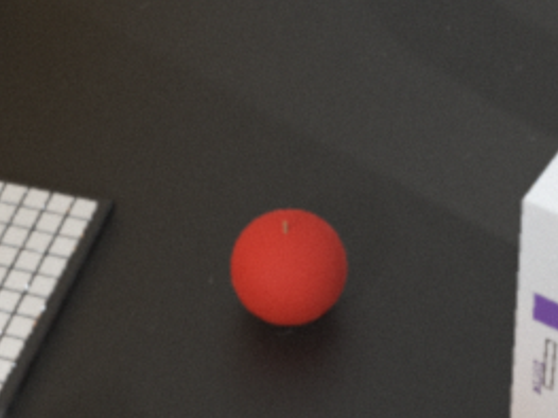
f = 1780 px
- Estimate the distance between the camera and the point at (43, 245). (Unit: m)
- 1.32 m
- Find the depth of the point at (491, 389). (Unit: m)
- 1.23 m
- distance camera the point at (312, 312)
(Unit: m)
- 1.24 m
